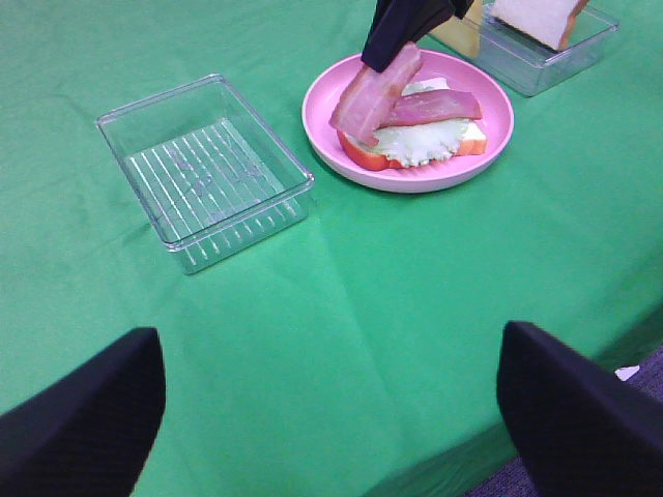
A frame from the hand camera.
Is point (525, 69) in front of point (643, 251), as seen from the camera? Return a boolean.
false
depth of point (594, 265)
42.7cm
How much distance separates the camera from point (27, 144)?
53.9cm
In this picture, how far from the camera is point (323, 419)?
35.1cm
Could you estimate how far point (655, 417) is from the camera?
7.8cm
